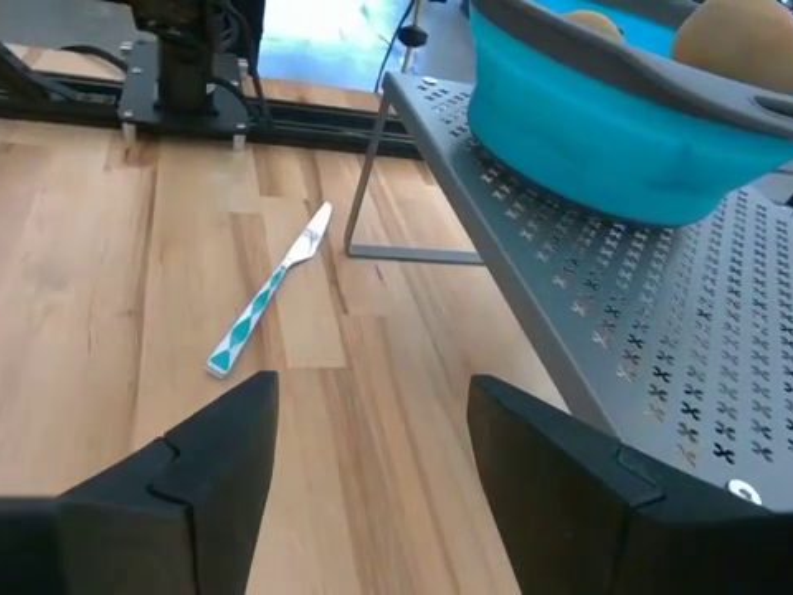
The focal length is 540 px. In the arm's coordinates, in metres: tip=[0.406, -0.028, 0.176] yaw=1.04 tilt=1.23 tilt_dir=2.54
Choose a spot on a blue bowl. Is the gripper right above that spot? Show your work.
Blue bowl: at (645, 162)
Where the gripper would land: below the picture
Error right in the picture ≈ 0.119 m
Error up in the picture ≈ 0.133 m
Picture right, in the arm's axes = (cos(yaw), sin(yaw)) = (cos(1.04), sin(1.04)) = (0.506, 0.862)
Picture up, in the arm's axes = (-sin(yaw), cos(yaw)) = (-0.862, 0.506)
Move = error right · picture right + error up · picture up = 0.119 · (0.506, 0.862) + 0.133 · (-0.862, 0.506) = (-0.054, 0.170) m
Goal = tip + move = (0.406, -0.028) + (-0.054, 0.170) = (0.352, 0.142) m
Distance to move = √((-0.054)² + 0.170²) = 0.178 m
Lined up (within 0.02 m)? 0.178 ≥ 0.02, so no
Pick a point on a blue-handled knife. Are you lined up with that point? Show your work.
Blue-handled knife: at (303, 248)
Where the gripper would land: below the picture
Error right in the picture ≈ -0.003 m
Error up in the picture ≈ 0.299 m
Picture right, in the arm's axes = (cos(yaw), sin(yaw)) = (cos(1.04), sin(1.04)) = (0.506, 0.862)
Picture up, in the arm's axes = (-sin(yaw), cos(yaw)) = (-0.862, 0.506)
Move = error right · picture right + error up · picture up = -0.003 · (0.506, 0.862) + 0.299 · (-0.862, 0.506) = (-0.259, 0.149) m
Goal = tip + move = (0.406, -0.028) + (-0.259, 0.149) = (0.147, 0.121) m
Distance to move = √((-0.259)² + 0.149²) = 0.299 m
Lined up (within 0.02 m)? 0.299 ≥ 0.02, so no
